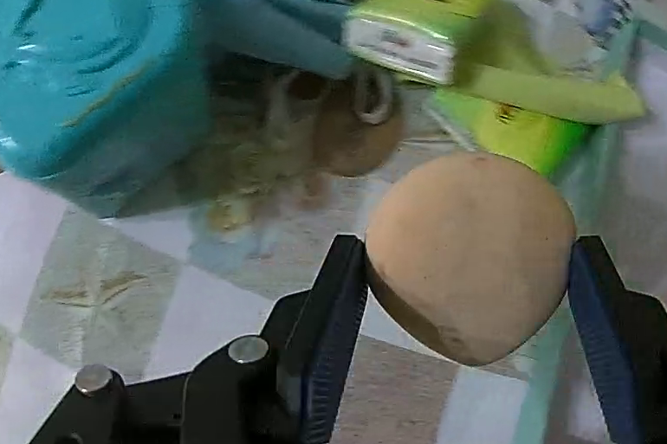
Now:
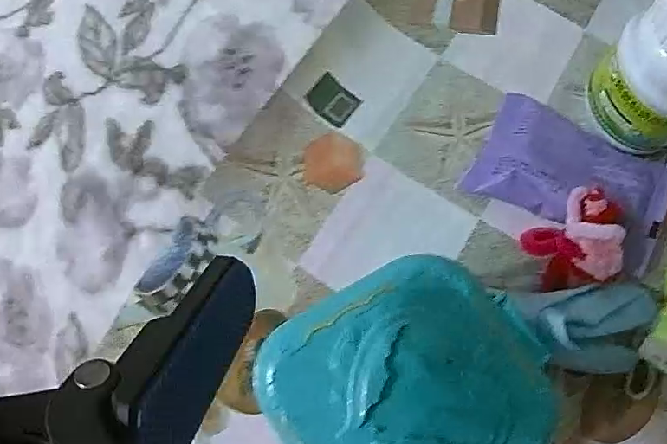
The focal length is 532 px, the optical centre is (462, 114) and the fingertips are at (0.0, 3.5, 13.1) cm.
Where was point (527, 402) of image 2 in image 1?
[159, 6]
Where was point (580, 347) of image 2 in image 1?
[248, 0]
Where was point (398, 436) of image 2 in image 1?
[42, 40]
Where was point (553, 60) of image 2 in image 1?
out of view
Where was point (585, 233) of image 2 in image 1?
out of view
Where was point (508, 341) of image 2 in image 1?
out of view
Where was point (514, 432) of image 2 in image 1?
[148, 35]
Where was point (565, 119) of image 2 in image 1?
out of view
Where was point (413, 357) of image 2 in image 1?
out of view
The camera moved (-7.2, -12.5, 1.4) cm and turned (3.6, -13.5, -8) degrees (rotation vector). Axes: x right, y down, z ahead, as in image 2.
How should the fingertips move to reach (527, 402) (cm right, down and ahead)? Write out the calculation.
Same point in image 1: (159, 6)
Lens distortion: too large to triangulate
Estimated depth: about 14.8 cm
Right of the camera: about 2.0 cm
Down from the camera: about 9.0 cm
From the fingertips = (right, down, depth) - fingertips = (2.0, 9.0, 14.8) - (0.0, 3.5, 13.1) = (2.0, 5.5, 1.7) cm
Between the fingers? no
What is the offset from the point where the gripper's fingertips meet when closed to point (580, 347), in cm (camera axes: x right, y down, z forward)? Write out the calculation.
Same point in image 1: (248, 0)
Lens distortion: too large to triangulate
Estimated depth: about 17.8 cm
Right of the camera: about 4.3 cm
Down from the camera: about 8.5 cm
From the fingertips = (right, down, depth) - fingertips = (4.3, 8.5, 17.8) - (0.0, 3.5, 13.1) = (4.3, 5.0, 4.7) cm
Between the fingers? no
